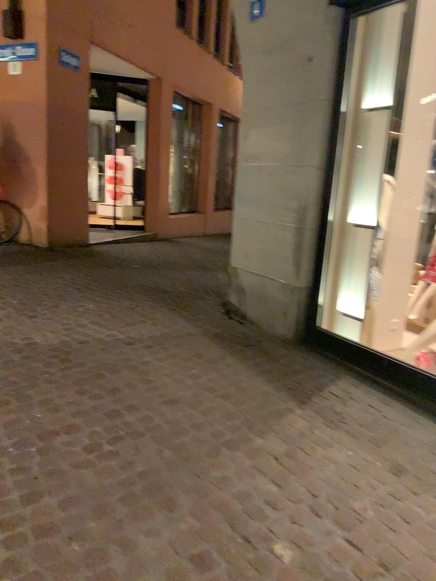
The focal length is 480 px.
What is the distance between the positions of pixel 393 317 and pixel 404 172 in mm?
1265

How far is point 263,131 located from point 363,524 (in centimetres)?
292

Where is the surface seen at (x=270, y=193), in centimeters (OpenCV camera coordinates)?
(43, -74, 389)

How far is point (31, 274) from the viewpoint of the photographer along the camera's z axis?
192 inches

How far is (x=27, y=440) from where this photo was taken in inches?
87.6

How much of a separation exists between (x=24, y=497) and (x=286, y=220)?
2587 millimetres

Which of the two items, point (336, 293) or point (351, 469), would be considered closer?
point (351, 469)

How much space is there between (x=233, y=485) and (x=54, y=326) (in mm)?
2129

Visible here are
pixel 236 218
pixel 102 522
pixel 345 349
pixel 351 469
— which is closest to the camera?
pixel 102 522

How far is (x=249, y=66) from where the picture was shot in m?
3.83

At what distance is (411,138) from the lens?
154 inches

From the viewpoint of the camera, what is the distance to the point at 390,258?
13.7 ft

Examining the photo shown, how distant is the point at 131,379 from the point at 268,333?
135 centimetres

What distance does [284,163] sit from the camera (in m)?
3.63

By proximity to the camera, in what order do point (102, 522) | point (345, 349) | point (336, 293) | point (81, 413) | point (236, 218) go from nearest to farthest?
point (102, 522) → point (81, 413) → point (345, 349) → point (336, 293) → point (236, 218)

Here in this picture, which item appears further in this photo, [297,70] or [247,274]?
[247,274]

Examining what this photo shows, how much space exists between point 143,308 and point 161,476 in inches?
89.5

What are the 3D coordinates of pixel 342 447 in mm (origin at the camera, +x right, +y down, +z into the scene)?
(625, 810, 2398)

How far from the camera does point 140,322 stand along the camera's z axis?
3898 mm

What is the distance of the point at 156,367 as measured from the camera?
3.13 m

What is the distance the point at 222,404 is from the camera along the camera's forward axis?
2730 millimetres

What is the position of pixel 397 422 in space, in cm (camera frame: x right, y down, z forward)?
(100, 77, 269)

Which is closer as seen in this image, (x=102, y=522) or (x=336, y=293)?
(x=102, y=522)
